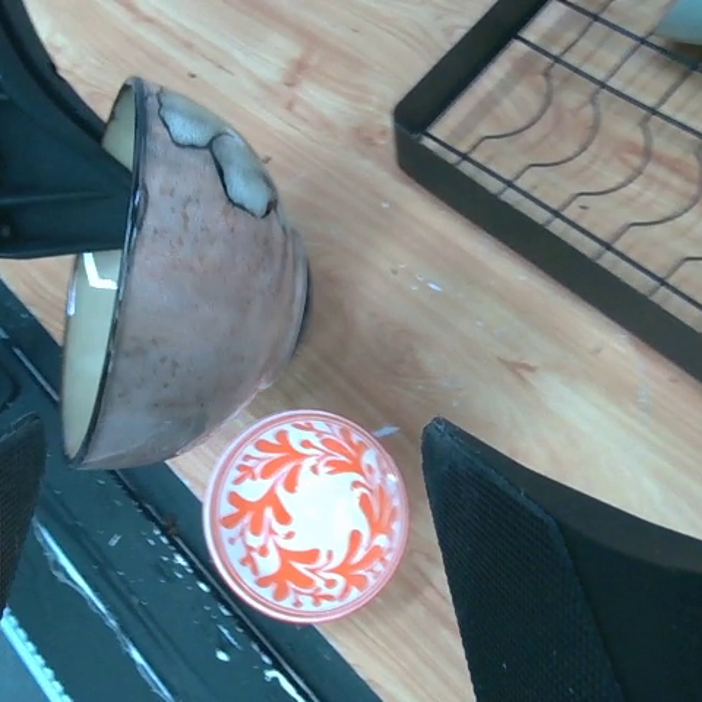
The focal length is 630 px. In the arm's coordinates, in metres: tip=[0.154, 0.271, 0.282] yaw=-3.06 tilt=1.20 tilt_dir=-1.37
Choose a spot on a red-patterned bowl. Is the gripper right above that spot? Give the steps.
Red-patterned bowl: at (303, 500)
Where the gripper would land: (364, 503)
Gap right in the image ≈ -0.038 m
Gap up in the image ≈ 0.003 m
Image right, in the arm's axes = (cos(yaw), sin(yaw)) = (cos(-3.06), sin(-3.06)) = (-0.997, -0.082)
Image up, in the arm's axes = (-sin(yaw), cos(yaw)) = (0.082, -0.997)
Move = gap right · image right + gap up · image up = -0.038 · (-0.997, -0.082) + 0.003 · (0.082, -0.997) = (0.038, 0.000) m
New position = tip + move = (0.154, 0.271) + (0.038, 0.000) = (0.192, 0.271) m
Length of the move = √(0.038² + 0.000²) = 0.038 m
Lined up (within 0.02 m)? 0.038 ≥ 0.02, so no
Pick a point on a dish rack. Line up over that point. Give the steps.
Dish rack: at (601, 139)
Where the gripper would land: (364, 503)
Gap right in the image ≈ 0.166 m
Gap up in the image ≈ 0.231 m
Image right, in the arm's axes = (cos(yaw), sin(yaw)) = (cos(-3.06), sin(-3.06)) = (-0.997, -0.082)
Image up, in the arm's axes = (-sin(yaw), cos(yaw)) = (0.082, -0.997)
Move = gap right · image right + gap up · image up = 0.166 · (-0.997, -0.082) + 0.231 · (0.082, -0.997) = (-0.147, -0.244) m
New position = tip + move = (0.154, 0.271) + (-0.147, -0.244) = (0.007, 0.027) m
Length of the move = √((-0.147)² + (-0.244)²) = 0.285 m
Lined up to begin with (within 0.02 m)? 0.285 ≥ 0.02, so no
